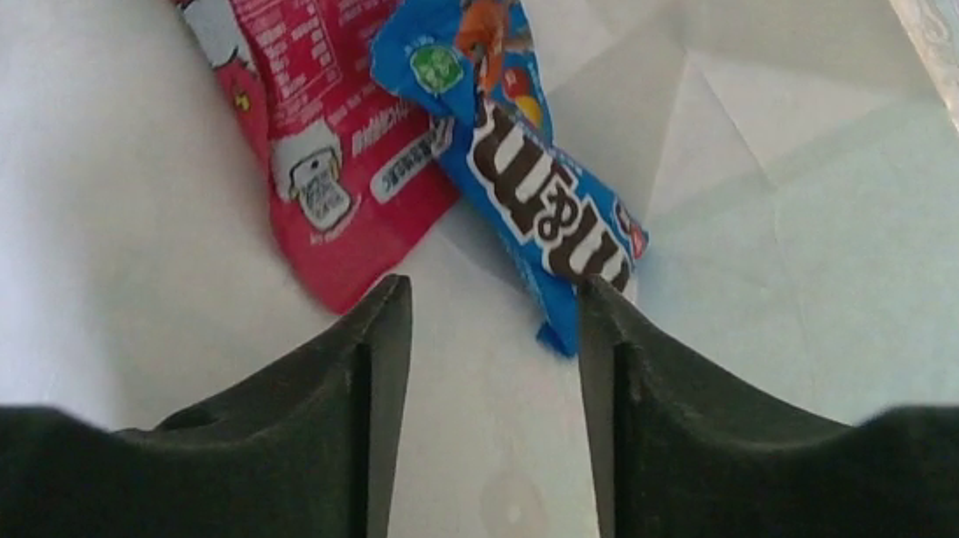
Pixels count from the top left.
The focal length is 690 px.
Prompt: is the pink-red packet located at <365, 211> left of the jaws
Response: yes

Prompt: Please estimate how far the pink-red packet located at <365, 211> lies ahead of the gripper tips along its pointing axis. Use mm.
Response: 34 mm

